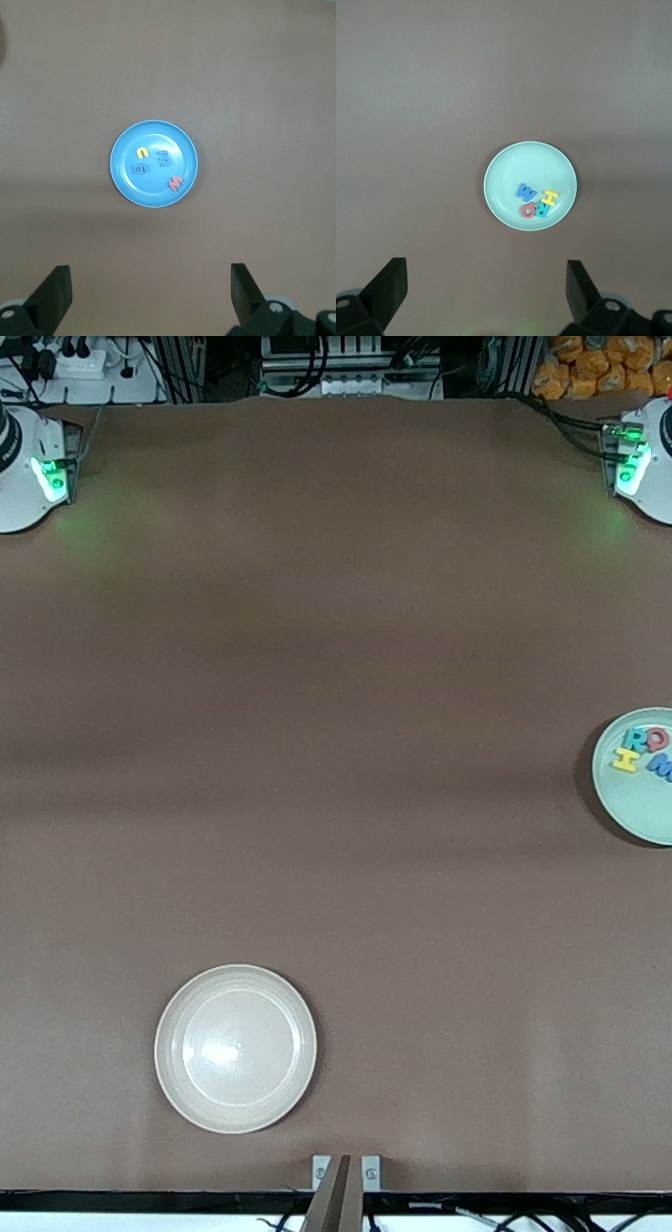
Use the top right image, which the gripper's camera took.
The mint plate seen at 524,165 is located 17.4 inches from the end effector's fingertips.
